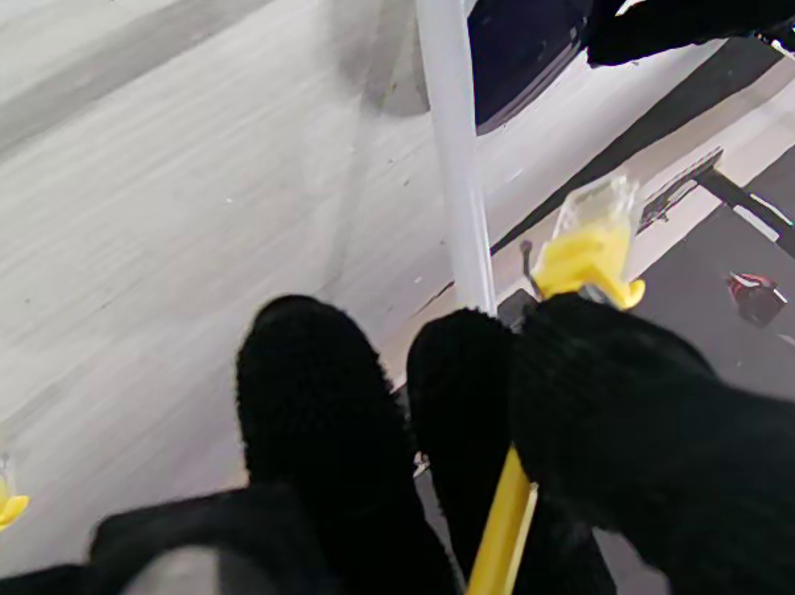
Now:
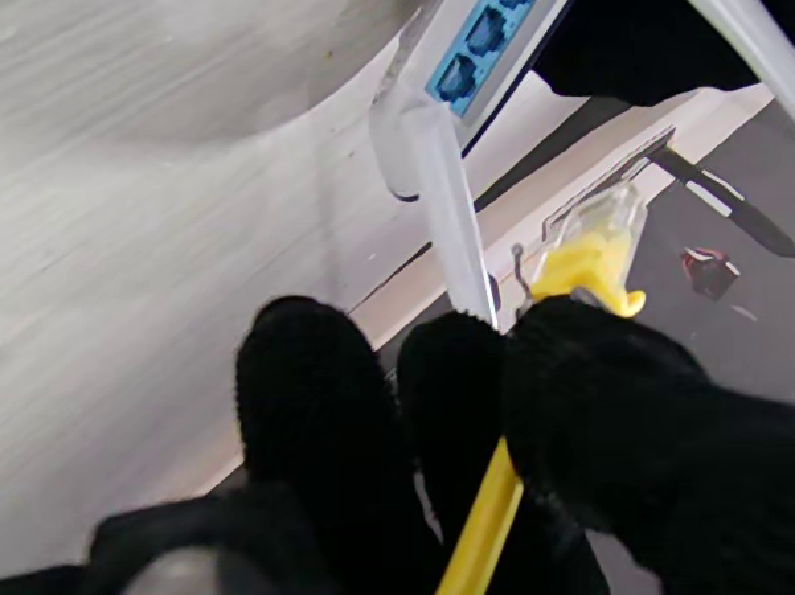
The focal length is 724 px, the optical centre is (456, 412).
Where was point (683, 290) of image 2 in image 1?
[728, 315]
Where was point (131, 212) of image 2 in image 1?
[191, 247]
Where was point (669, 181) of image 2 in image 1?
[716, 205]
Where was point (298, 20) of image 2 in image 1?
[365, 56]
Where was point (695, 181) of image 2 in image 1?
[742, 205]
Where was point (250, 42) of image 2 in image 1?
[317, 79]
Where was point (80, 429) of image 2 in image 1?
[126, 455]
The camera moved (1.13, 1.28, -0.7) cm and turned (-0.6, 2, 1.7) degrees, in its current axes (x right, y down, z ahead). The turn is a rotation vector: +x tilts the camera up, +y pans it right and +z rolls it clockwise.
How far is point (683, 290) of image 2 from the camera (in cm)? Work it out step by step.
In image 1: (728, 315)
Lens distortion: small
With the camera's turn undone = (728, 315) rotated by (0.6, -2, -1.7) degrees = (697, 301)
Disparity in x = 697 - 683 = 14 px
Pixels from centre = 697 - 456 = 241 px
Depth = (focal length × move right - pixels from centre × move ahead) / disparity = (724 × 1.13 - 241 × (-0.7)) / 14 = (818.12 - (-168.7)) / 14 = 986.82 / 14 = 70.5 cm
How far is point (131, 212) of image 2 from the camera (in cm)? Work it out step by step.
In image 1: (191, 247)
Lens distortion: small
With the camera's turn undone = (191, 247) rotated by (0.6, -2, -1.7) degrees = (156, 245)
Disparity in y = 245 - 212 = 33 px
Pixels from centre = 245 - 412 = -167 px
Depth = (focal length × move down - pixels from centre × move ahead) / disparity = (724 × 1.28 - (-167) × (-0.7)) / 33 = (926.72 - 116.9) / 33 = 809.82 / 33 = 24.5 cm
